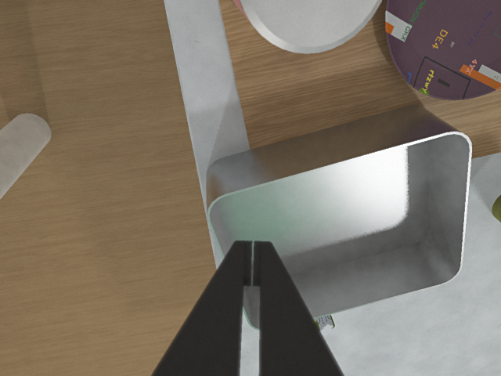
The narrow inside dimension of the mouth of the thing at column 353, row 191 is 16.4 cm.
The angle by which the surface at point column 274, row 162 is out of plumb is 0 degrees.
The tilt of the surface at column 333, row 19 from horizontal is 0 degrees.
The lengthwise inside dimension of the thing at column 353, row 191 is 20.8 cm.
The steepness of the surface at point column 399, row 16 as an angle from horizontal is 22 degrees.
